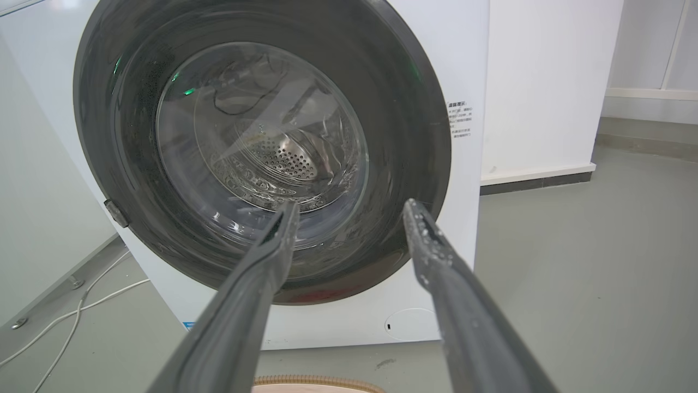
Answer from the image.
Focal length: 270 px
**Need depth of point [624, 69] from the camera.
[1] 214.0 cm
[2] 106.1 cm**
2

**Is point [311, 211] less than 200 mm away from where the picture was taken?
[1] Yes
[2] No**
2

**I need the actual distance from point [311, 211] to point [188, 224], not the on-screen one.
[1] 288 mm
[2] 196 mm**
2

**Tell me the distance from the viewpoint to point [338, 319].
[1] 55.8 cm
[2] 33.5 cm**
1

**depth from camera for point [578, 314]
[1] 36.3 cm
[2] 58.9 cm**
2

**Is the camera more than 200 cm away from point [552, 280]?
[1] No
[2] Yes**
1

